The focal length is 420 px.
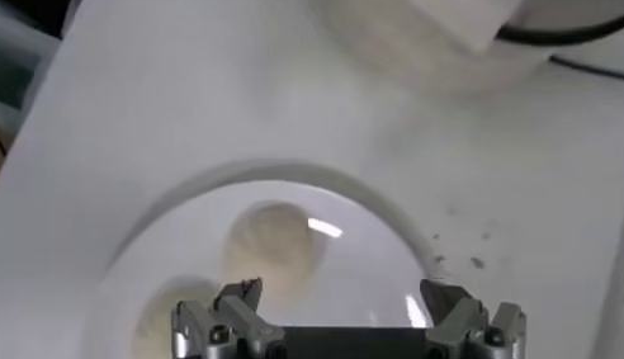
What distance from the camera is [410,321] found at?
0.383 meters

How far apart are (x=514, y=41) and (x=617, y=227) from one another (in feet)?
0.978

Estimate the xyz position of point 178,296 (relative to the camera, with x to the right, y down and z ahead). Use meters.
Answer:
(-0.117, 0.102, 0.367)

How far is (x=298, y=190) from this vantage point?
37.5cm

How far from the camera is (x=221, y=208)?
1.208ft

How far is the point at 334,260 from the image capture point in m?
0.386

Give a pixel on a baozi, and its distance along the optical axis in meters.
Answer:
(270, 240), 0.380 meters

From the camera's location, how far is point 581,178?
0.442 m

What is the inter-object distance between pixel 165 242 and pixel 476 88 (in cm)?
33.9

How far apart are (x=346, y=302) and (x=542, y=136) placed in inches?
10.73

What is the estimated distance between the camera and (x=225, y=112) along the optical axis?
0.399 meters

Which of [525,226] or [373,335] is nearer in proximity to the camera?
[373,335]

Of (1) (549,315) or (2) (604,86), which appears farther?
(2) (604,86)

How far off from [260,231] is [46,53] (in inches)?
30.20

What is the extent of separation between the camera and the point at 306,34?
0.419 m

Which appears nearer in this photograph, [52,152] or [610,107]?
[52,152]

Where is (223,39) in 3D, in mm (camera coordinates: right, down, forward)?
(-84, -133, 407)

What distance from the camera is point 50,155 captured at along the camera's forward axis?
14.71 inches
